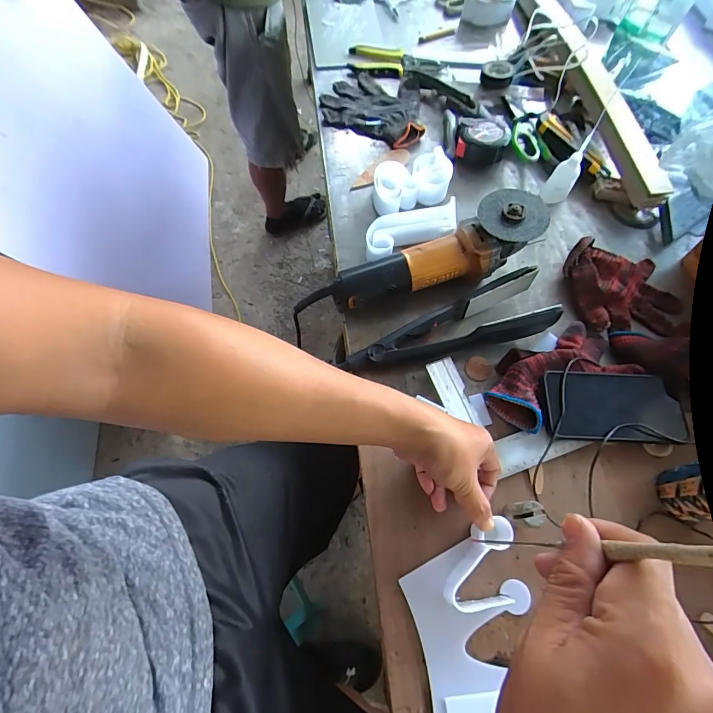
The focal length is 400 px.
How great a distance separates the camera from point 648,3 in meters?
0.769

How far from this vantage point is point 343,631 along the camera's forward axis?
103.3 cm

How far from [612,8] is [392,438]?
986mm

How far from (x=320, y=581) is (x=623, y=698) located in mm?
1092

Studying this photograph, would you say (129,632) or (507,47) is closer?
(129,632)

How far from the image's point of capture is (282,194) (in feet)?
4.524

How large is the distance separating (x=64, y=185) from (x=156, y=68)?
0.964m

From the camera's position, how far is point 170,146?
1.312 m

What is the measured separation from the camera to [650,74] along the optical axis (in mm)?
735

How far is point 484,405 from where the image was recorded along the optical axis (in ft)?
1.614

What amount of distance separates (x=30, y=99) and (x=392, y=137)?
3.153 ft

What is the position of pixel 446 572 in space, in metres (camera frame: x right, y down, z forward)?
(0.093, 0.222, 0.415)

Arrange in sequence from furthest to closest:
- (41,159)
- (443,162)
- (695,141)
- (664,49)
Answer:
(41,159) > (664,49) > (443,162) > (695,141)

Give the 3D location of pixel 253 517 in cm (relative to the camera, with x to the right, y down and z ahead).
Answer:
(-11.3, 17.8, 44.8)

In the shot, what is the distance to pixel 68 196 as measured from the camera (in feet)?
3.766

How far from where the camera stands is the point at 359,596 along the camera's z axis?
1063mm

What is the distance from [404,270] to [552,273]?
0.238 metres

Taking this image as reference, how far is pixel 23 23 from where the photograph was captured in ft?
3.012

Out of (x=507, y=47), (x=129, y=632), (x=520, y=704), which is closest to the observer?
(x=520, y=704)

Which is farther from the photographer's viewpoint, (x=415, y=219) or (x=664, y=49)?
(x=664, y=49)

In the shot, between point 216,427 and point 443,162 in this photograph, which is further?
point 443,162

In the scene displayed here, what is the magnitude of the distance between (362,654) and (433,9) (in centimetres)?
151.1

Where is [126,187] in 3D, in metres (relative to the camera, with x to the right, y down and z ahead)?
(-0.692, -0.508, 1.216)
